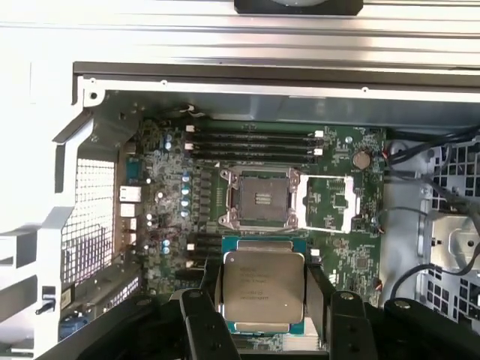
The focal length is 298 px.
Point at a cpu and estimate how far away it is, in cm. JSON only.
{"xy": [262, 288], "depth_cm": 15.6}
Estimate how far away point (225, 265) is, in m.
0.157
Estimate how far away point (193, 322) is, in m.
0.091
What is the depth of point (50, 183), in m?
0.221
